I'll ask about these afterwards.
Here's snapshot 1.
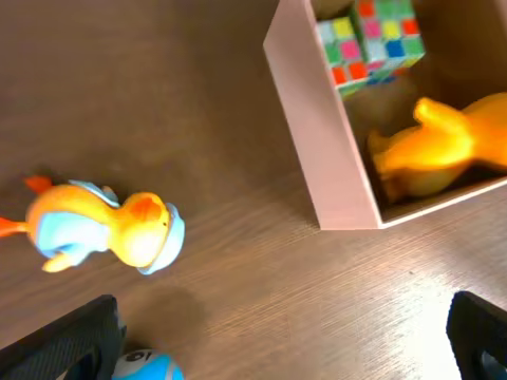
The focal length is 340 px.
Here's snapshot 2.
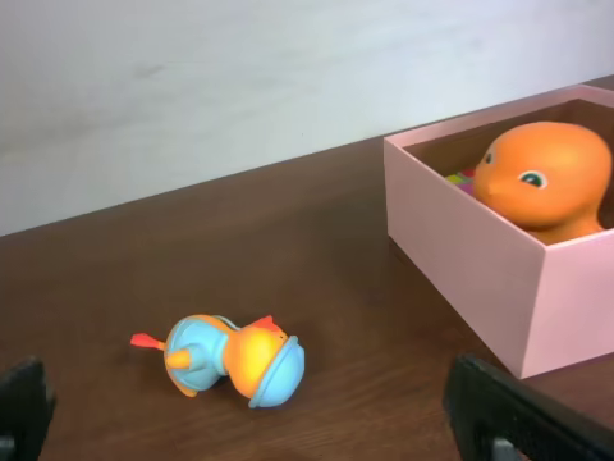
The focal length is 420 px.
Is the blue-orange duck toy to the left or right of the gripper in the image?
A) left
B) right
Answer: A
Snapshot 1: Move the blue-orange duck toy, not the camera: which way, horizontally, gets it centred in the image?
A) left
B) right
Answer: B
